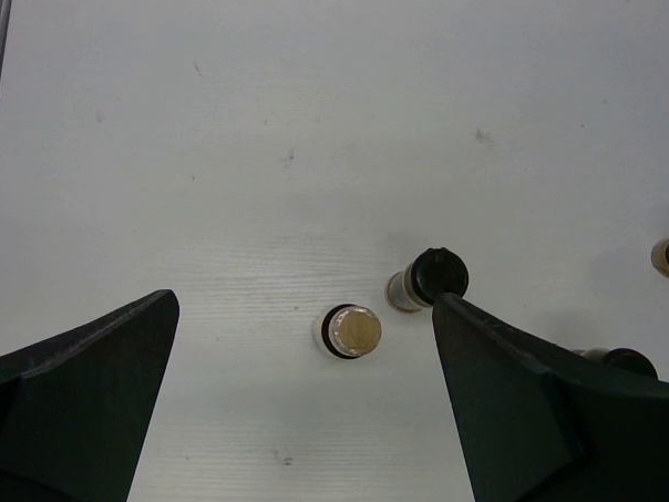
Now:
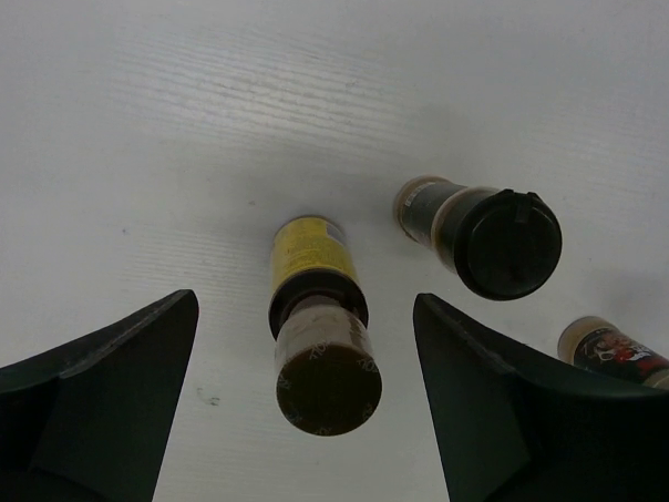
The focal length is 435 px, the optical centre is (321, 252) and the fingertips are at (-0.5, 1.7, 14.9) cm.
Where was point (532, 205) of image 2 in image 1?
[445, 252]
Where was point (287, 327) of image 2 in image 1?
[332, 322]
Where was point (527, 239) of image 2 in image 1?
[447, 269]
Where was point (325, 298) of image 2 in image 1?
[351, 307]
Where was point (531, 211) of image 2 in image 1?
[444, 254]
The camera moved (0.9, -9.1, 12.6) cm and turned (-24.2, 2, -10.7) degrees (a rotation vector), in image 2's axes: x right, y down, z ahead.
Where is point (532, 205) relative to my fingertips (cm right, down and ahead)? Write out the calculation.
Same point in image 1: (445, 252)
Lens distortion: small
With the camera's turn undone = (445, 252) rotated by (24.2, -2, 10.7) degrees = (454, 83)
Disparity in y = 83 − 205 = -122 px
Pixels from centre = 83 − 252 = -169 px
Depth = (focal length × move down − pixels from centre × move ahead) ÷ disparity = (435 × (-9.1) − (-169) × 12.6) ÷ (-122) = (-3958.5 − (-2129.4)) ÷ (-122) = -1829.1 ÷ (-122) = 15.0 cm
Right of the camera = (x − centre x) × depth ÷ focal length = (532 − 321) × 15.0 ÷ 435 = 7.3 cm
Down from the camera = (y − centre y) × depth ÷ focal length = (205 − 252) × 15.0 ÷ 435 = -1.6 cm
Offset = (right, down, depth) − fingertips = (7.3, -1.6, 15.0) − (-0.5, 1.7, 14.9) = (7.8, -3.3, 0.1) cm
Is that point where the fingertips would close? no
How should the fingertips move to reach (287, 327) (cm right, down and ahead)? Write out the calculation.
Same point in image 1: (332, 322)
Lens distortion: small
With the camera's turn undone = (332, 322) rotated by (24.2, -2, 10.7) degrees = (321, 135)
Disparity in y = 135 − 327 = -192 px
Pixels from centre = 135 − 252 = -117 px
Depth = (focal length × move down − pixels from centre × move ahead) ÷ disparity = (435 × (-9.1) − (-117) × 12.6) ÷ (-192) = (-3958.5 − (-1474.2)) ÷ (-192) = -2484.3 ÷ (-192) = 12.9 cm
Right of the camera = (x − centre x) × depth ÷ focal length = (287 − 321) × 12.9 ÷ 435 = -1.0 cm
Down from the camera = (y − centre y) × depth ÷ focal length = (327 − 252) × 12.9 ÷ 435 = 2.2 cm
Offset = (right, down, depth) − fingertips = (-1.0, 2.2, 12.9) − (-0.5, 1.7, 14.9) = (-0.5, 0.5, -2.0) cm
Is that point where the fingertips would close? maybe
